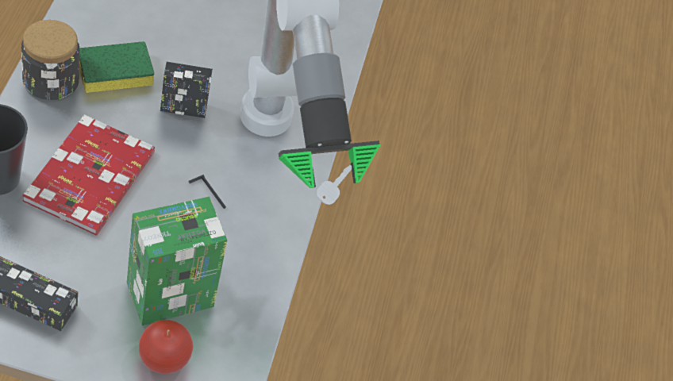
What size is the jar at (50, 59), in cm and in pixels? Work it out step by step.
Actual size ≈ 11.7 cm
Opposite edges: (50, 20), (50, 99)
Size in the image = 99 − 20 = 79 px
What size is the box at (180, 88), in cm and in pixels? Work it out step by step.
Actual size ≈ 6.8 cm
Opposite edges: (162, 86), (208, 93)
Size in the image = √((208 − 162)² + (93 − 86)²) = 47 px
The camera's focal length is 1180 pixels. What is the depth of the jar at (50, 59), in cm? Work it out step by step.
Distance = focal length × actual size / size in the image = 1180 × 11.7 / 79 = 174.8 cm
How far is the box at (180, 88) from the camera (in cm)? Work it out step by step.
Distance = focal length × actual size / size in the image = 1180 × 6.8 / 47 = 170.7 cm
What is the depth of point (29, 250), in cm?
161.7
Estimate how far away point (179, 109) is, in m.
1.795
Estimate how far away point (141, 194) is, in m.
1.705
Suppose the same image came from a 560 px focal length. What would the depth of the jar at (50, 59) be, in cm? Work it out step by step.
Distance = focal length × actual size / size in the image = 560 × 11.7 / 79 = 82.9 cm
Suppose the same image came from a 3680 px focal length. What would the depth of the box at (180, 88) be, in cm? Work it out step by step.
Distance = focal length × actual size / size in the image = 3680 × 6.8 / 47 = 532.4 cm
